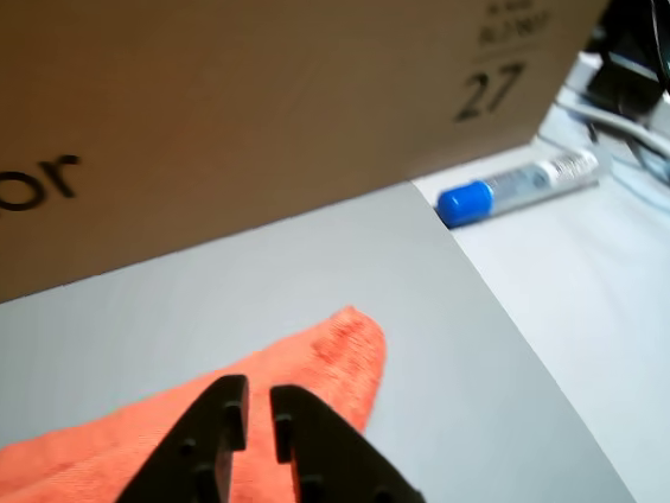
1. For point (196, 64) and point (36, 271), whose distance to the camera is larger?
Point (36, 271).
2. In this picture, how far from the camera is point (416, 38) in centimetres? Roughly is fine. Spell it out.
Twenty-one centimetres.
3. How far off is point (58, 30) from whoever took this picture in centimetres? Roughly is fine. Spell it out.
Fifteen centimetres.
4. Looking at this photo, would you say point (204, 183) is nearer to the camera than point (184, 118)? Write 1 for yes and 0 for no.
0
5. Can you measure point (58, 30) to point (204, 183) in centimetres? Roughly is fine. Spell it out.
Eight centimetres.
